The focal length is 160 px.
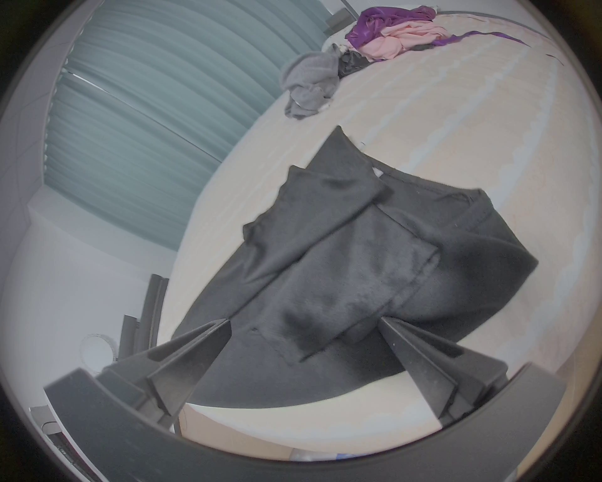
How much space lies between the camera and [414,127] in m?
0.129

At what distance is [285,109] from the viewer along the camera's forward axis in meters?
0.414

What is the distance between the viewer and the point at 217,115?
3.601ft

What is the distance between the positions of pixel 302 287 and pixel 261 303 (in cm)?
6.7

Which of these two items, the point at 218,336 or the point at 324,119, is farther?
the point at 324,119

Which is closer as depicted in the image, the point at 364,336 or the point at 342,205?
the point at 364,336

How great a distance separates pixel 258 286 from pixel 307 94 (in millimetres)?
369

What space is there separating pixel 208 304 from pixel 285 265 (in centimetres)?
20.2

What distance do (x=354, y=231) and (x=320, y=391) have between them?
0.399ft

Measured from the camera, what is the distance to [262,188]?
1.000 ft

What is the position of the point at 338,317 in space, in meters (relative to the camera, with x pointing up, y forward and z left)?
(-0.050, 0.098, -0.024)

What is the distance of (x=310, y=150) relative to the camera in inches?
9.54

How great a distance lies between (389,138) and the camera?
148 millimetres

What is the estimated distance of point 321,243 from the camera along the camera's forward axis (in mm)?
141

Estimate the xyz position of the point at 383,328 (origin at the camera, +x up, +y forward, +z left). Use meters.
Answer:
(-0.049, 0.080, -0.047)

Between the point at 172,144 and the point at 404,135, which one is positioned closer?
the point at 404,135

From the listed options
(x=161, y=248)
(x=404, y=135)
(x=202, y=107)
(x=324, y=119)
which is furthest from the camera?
(x=161, y=248)

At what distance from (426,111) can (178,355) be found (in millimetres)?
279

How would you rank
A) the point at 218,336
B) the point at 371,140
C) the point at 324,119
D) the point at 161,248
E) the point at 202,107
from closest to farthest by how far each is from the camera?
1. the point at 218,336
2. the point at 371,140
3. the point at 324,119
4. the point at 202,107
5. the point at 161,248

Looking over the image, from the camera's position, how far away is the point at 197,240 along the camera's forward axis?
1.899 feet

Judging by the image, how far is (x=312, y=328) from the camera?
0.106 metres

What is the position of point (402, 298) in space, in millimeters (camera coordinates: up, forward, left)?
(-33, 80, -57)

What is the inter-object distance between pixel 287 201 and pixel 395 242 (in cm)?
14.6
